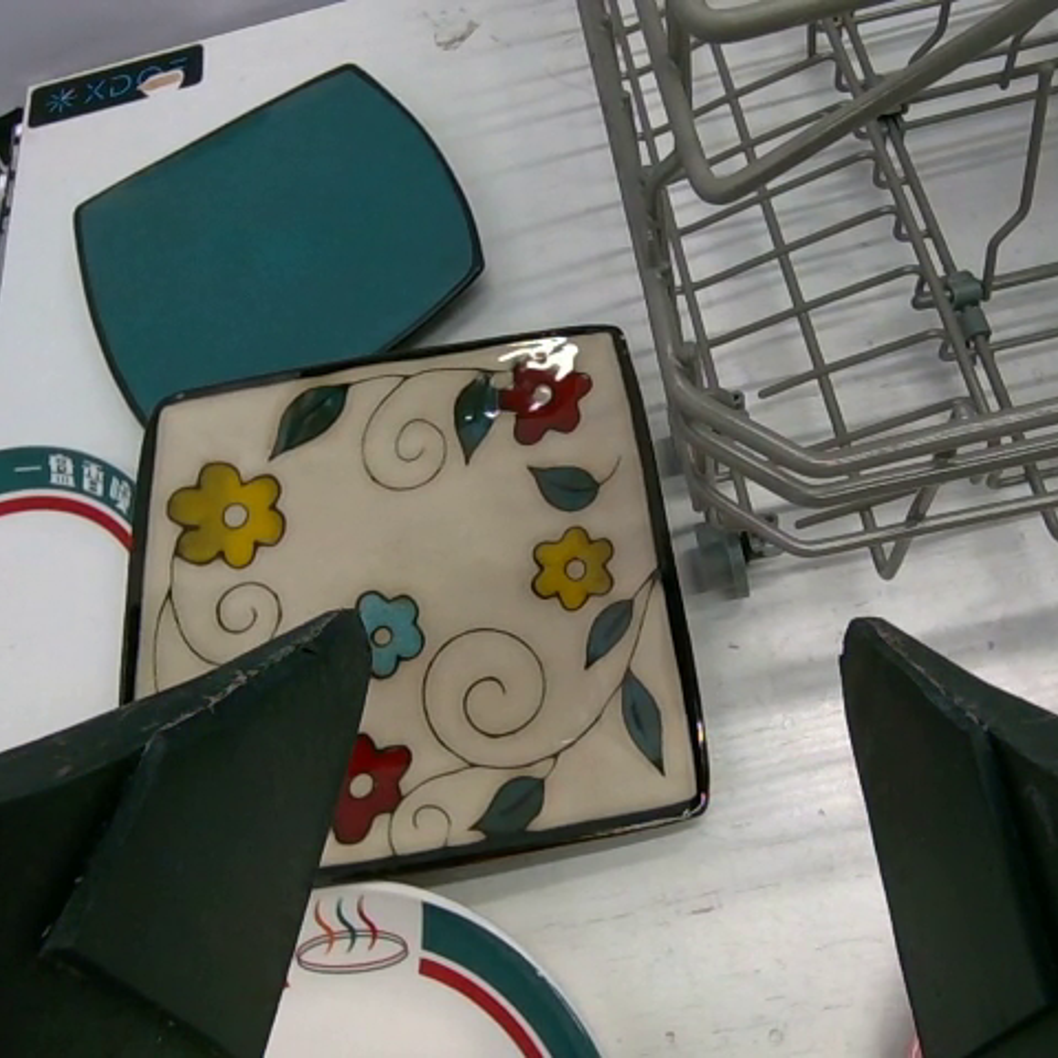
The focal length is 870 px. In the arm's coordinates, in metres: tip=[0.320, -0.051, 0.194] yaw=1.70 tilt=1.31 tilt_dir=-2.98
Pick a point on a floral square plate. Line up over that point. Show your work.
Floral square plate: pixel (459, 494)
Spot straight below the gripper: (676, 782)
Gap right in the image ≈ -0.088 m
Gap up in the image ≈ 0.116 m
Image right, in the arm's axes = (cos(yaw), sin(yaw)) = (cos(1.70), sin(1.70)) = (-0.129, 0.992)
Image up, in the arm's axes = (-sin(yaw), cos(yaw)) = (-0.992, -0.129)
Move = gap right × image right + gap up × image up = -0.088 × (-0.129, 0.992) + 0.116 × (-0.992, -0.129) = (-0.104, -0.102) m
New position = tip + move = (0.320, -0.051) + (-0.104, -0.102) = (0.216, -0.153) m
Length of the move = √((-0.104)² + (-0.102)²) = 0.146 m
Lined up before the move (within 0.02 m)? 0.146 ≥ 0.02, so no
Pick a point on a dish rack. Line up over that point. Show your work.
Dish rack: pixel (988, 263)
Spot straight below the gripper: (676, 782)
Gap right in the image ≈ 0.132 m
Gap up in the image ≈ 0.200 m
Image right, in the arm's axes = (cos(yaw), sin(yaw)) = (cos(1.70), sin(1.70)) = (-0.129, 0.992)
Image up, in the arm's axes = (-sin(yaw), cos(yaw)) = (-0.992, -0.129)
Move = gap right × image right + gap up × image up = 0.132 × (-0.129, 0.992) + 0.200 × (-0.992, -0.129) = (-0.215, 0.105) m
New position = tip + move = (0.320, -0.051) + (-0.215, 0.105) = (0.105, 0.054) m
Length of the move = √((-0.215)² + 0.105²) = 0.239 m
Lined up before the move (within 0.02 m)? 0.239 ≥ 0.02, so no
